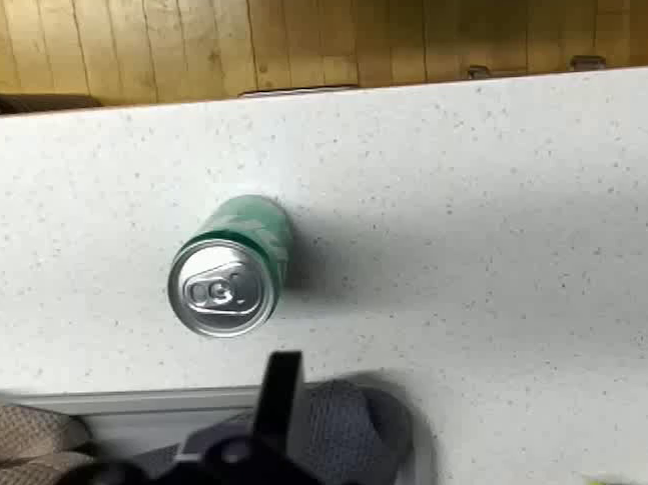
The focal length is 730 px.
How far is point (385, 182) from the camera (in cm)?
45.5
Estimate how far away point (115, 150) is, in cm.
44.7
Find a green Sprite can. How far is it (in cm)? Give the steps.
Position in the image: (225, 279)
Edges: (195, 233), (276, 305)
Apparent size = √((276 - 195)² + (305 - 233)²) = 108 px
Physical size ≈ 5.4 cm
Depth = focal length · physical size / apparent size = 730 · 5.4 / 108 = 36.5 cm
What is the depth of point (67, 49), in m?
1.274
